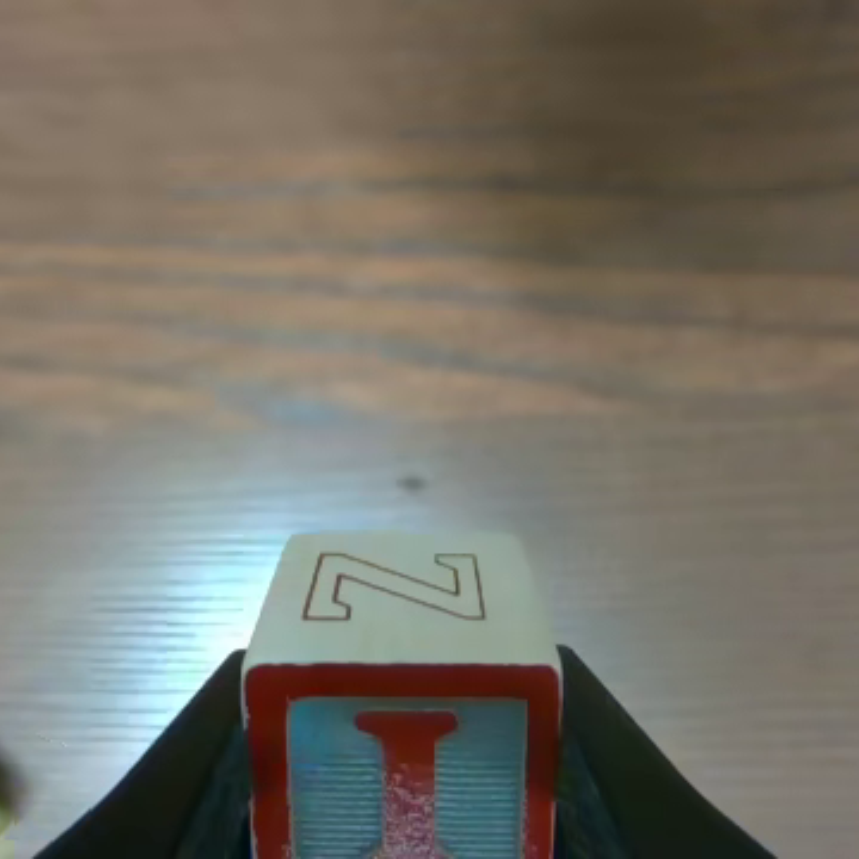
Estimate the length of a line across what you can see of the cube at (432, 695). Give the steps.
Actual size ≈ 3.0 cm
Edges: (242, 695), (561, 695)
Size in the image = 561 - 242 = 319 px
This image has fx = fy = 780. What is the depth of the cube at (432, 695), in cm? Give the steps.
Distance from the camera = focal length * actual size / size in the image = 780 * 3.0 / 319 = 7.3 cm
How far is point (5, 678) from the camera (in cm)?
22.9
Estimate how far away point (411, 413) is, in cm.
20.6
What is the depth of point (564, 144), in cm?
19.3
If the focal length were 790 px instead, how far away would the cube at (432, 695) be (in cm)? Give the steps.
Distance from the camera = focal length * actual size / size in the image = 790 * 3.0 / 319 = 7.4 cm
